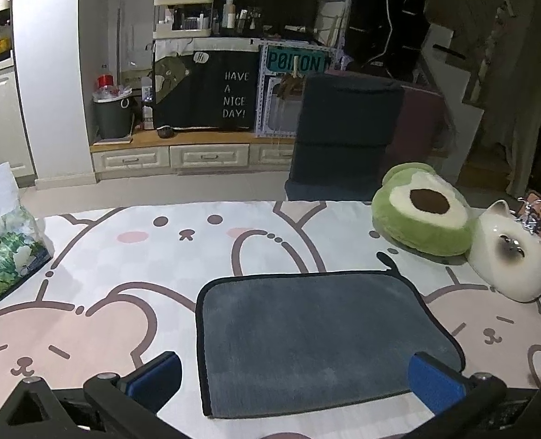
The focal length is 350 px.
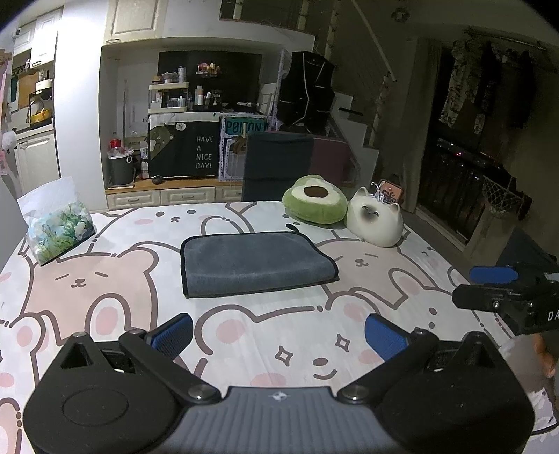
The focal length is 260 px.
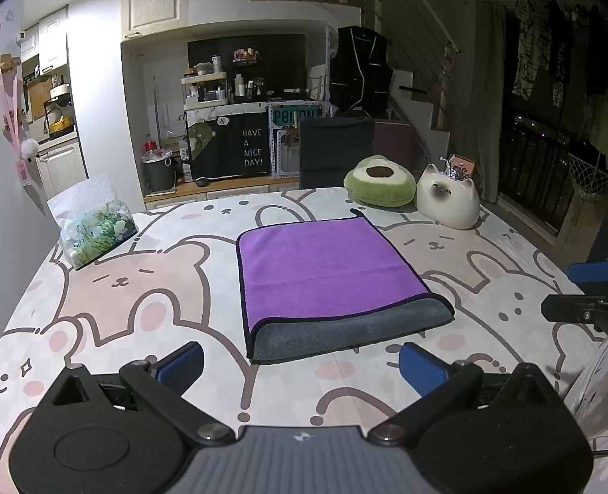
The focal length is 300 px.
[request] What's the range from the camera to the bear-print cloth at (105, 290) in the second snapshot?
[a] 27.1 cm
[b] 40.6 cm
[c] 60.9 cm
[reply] b
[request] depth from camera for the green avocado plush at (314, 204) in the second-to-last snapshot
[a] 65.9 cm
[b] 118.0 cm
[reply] a
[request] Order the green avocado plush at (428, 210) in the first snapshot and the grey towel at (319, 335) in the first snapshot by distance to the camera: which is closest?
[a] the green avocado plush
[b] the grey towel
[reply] b
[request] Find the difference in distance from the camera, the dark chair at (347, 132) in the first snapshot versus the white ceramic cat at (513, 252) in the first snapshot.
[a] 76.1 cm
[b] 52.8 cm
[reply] a
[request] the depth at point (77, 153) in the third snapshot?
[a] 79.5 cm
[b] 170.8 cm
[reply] b
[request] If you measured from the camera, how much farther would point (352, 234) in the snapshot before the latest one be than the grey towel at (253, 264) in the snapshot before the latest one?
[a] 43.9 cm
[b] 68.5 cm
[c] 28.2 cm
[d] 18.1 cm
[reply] d
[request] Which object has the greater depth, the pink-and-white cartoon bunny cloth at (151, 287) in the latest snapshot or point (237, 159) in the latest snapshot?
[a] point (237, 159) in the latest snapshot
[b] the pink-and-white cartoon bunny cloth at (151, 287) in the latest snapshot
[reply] a
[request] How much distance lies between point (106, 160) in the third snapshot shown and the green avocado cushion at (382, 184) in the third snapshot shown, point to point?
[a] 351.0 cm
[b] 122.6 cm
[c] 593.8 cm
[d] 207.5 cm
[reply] d
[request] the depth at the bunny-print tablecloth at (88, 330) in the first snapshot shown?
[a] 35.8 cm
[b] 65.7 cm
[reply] a
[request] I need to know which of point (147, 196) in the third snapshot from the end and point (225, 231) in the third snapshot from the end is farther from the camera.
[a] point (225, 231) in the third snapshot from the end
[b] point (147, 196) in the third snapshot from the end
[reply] b
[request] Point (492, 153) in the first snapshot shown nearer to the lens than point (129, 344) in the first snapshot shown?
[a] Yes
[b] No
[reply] b
